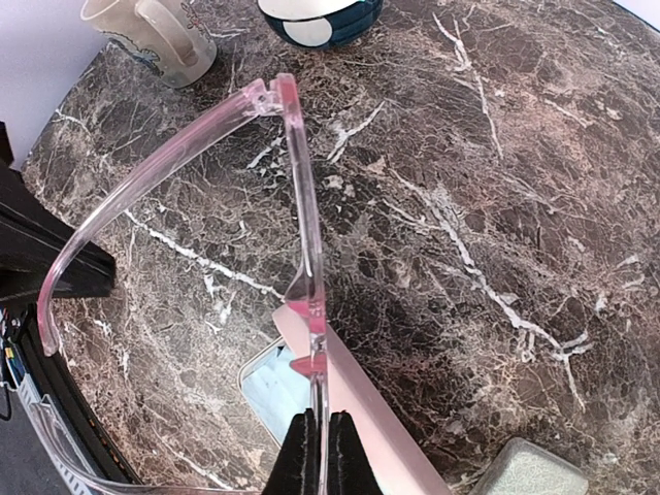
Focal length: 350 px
In this photo, of the surface at <34, 187> and the surface at <202, 71>, the more distant one is the surface at <34, 187>.
Measured point to point, the surface at <202, 71> and the surface at <34, 187> are 32.7 centimeters apart.
The z-distance from the camera to the surface at <349, 317> is 24.6 centimeters.
The camera is separated from the surface at <318, 436> by 8.2 centimeters.
The surface at <405, 482> sits 13.8 centimeters from the camera.
The surface at <192, 193> is at a depth of 30.9 centimeters.
From the viewpoint of this photo, the surface at <167, 212> is 31.3 centimeters away.
Measured in 3D, the distance from the surface at <349, 317> to the surface at <318, 436> is 16.6 centimeters.
